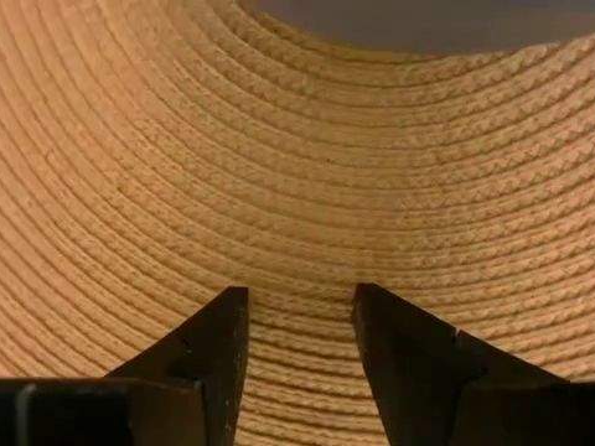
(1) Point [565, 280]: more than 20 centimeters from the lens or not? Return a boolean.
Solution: false
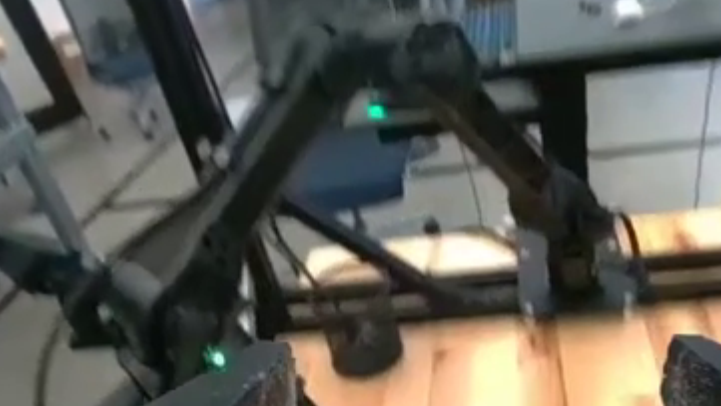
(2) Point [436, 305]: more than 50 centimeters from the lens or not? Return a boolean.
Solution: true
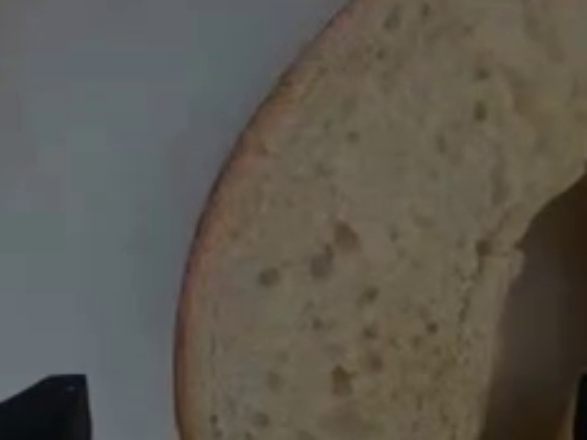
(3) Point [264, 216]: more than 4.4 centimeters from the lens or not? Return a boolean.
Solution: true
